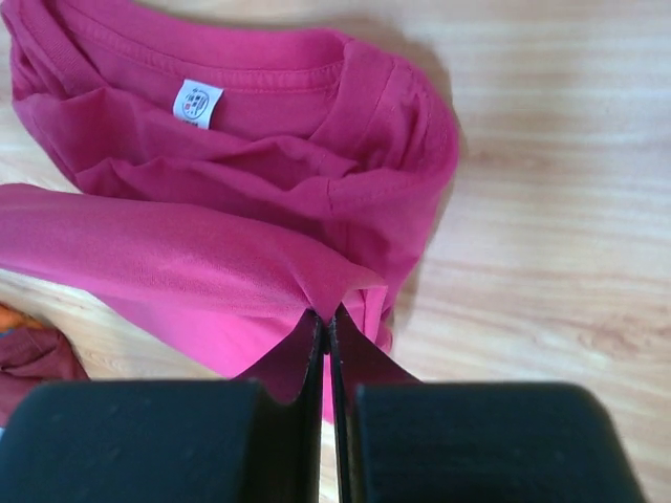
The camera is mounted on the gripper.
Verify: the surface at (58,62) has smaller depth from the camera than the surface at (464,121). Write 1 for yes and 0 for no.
0

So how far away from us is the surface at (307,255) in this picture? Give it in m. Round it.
0.15 m

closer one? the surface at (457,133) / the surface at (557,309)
The surface at (457,133)

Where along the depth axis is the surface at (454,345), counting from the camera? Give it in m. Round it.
0.23 m

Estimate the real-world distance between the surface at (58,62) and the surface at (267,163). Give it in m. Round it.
0.14 m

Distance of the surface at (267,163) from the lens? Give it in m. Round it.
0.19 m

